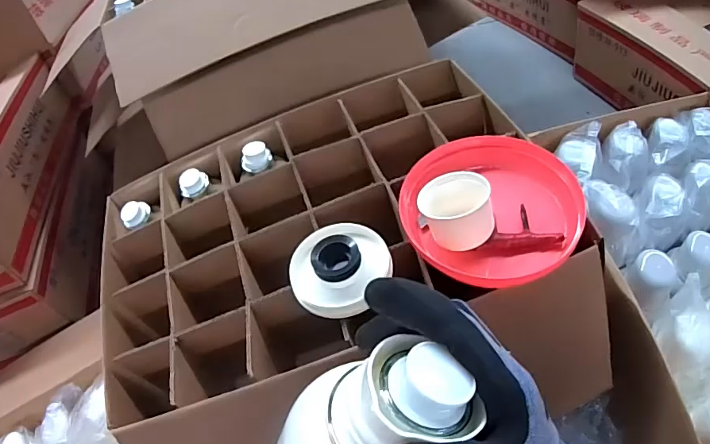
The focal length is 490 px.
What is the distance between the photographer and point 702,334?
0.57 m

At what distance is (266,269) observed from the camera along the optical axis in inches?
27.29

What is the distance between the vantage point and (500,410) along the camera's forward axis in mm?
222

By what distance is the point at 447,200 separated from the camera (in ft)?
1.85

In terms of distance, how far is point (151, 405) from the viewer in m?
0.68

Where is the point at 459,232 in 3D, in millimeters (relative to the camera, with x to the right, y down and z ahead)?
(123, 11, 565)

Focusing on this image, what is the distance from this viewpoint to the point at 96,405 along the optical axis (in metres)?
0.71

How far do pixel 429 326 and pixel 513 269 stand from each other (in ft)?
1.16

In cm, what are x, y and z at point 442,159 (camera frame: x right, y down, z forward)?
(11.5, -8.4, 63.6)

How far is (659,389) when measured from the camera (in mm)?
587

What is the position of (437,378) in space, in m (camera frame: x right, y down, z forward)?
(0.040, 0.074, 0.223)

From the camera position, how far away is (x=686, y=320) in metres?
0.58

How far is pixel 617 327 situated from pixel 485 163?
343mm

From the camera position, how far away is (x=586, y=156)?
0.83m
